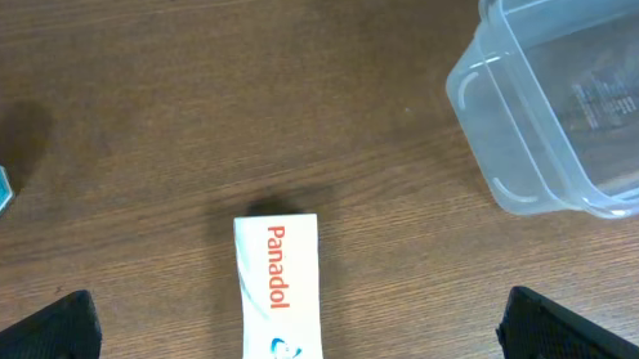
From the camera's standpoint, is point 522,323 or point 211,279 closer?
point 522,323

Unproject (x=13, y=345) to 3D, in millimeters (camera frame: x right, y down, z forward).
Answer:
(-51, 28, 68)

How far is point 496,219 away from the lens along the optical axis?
0.947 feet

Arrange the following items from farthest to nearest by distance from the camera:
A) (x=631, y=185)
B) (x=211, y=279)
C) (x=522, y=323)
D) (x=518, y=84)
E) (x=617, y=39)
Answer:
(x=617, y=39)
(x=631, y=185)
(x=211, y=279)
(x=518, y=84)
(x=522, y=323)

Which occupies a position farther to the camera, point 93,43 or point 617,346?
point 93,43

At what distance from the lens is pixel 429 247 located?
282 millimetres

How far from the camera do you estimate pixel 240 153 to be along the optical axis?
0.29m

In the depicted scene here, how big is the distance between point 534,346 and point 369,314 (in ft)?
0.64

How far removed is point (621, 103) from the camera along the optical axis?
309 mm

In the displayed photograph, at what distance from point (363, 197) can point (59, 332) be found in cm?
22.3

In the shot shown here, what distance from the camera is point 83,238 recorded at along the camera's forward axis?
271mm

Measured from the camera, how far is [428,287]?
277 millimetres

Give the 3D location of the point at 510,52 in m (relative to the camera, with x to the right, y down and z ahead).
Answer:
(0.092, -0.062, 0.203)

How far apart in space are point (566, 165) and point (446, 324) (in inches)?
5.20

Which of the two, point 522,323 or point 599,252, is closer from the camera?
point 522,323

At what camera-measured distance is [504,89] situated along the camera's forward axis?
20.7cm

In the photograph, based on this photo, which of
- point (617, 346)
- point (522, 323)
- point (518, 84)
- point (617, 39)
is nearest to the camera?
point (617, 346)

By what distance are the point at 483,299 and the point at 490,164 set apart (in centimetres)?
8.8

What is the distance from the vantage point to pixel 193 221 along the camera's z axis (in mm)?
277

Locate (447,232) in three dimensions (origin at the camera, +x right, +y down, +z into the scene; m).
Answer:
(0.086, 0.035, 0.285)

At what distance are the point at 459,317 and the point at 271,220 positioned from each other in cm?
13.7

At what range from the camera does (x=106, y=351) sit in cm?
25.8

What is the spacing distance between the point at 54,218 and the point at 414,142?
0.25 m
